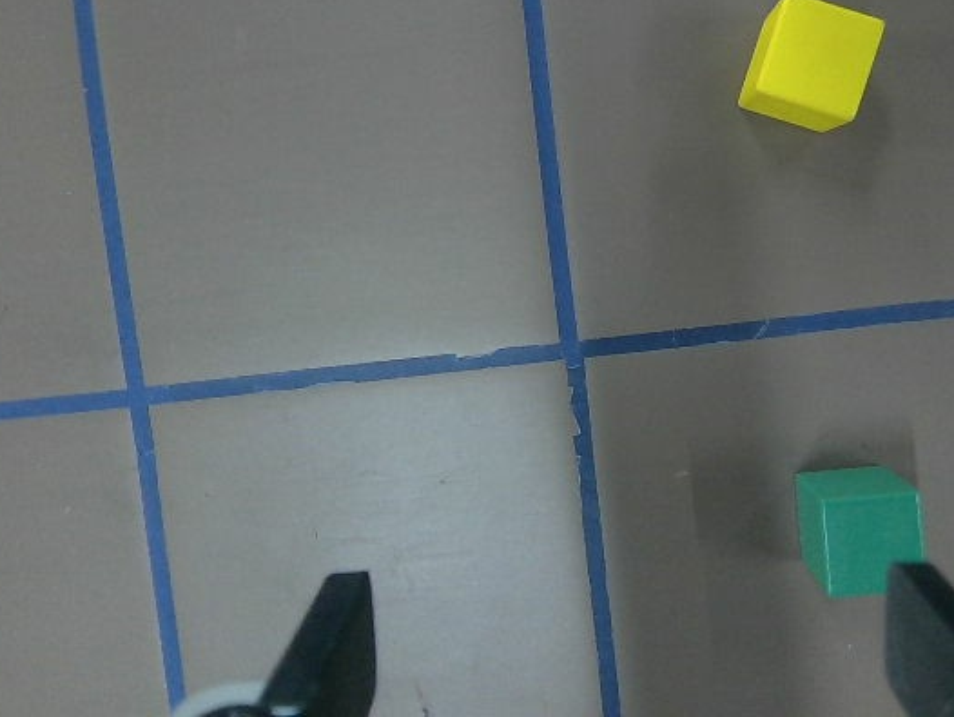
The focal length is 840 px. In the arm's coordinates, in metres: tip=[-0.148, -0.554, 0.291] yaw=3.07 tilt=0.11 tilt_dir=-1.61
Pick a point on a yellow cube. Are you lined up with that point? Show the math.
Yellow cube: at (817, 46)
Spot straight below the gripper: (588, 389)
Error right in the picture ≈ 0.109 m
Error up in the picture ≈ 0.166 m
Picture right, in the arm's axes = (cos(yaw), sin(yaw)) = (cos(3.07), sin(3.07)) = (-0.997, 0.072)
Picture up, in the arm's axes = (-sin(yaw), cos(yaw)) = (-0.072, -0.997)
Move = error right × picture right + error up × picture up = 0.109 × (-0.997, 0.072) + 0.166 × (-0.072, -0.997) = (-0.121, -0.158) m
Goal = tip + move = (-0.148, -0.554) + (-0.121, -0.158) = (-0.269, -0.712) m
Distance to move = √((-0.121)² + (-0.158)²) = 0.199 m
Lined up (within 0.02 m)? 0.199 ≥ 0.02, so no
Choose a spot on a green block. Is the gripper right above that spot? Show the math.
Green block: at (862, 516)
Spot straight below the gripper: (588, 389)
Error right in the picture ≈ 0.129 m
Error up in the picture ≈ -0.058 m
Picture right, in the arm's axes = (cos(yaw), sin(yaw)) = (cos(3.07), sin(3.07)) = (-0.997, 0.072)
Picture up, in the arm's axes = (-sin(yaw), cos(yaw)) = (-0.072, -0.997)
Move = error right × picture right + error up × picture up = 0.129 × (-0.997, 0.072) + (-0.058) × (-0.072, -0.997) = (-0.124, 0.067) m
Goal = tip + move = (-0.148, -0.554) + (-0.124, 0.067) = (-0.272, -0.487) m
Distance to move = √((-0.124)² + 0.067²) = 0.141 m
Lined up (within 0.02 m)? 0.141 ≥ 0.02, so no
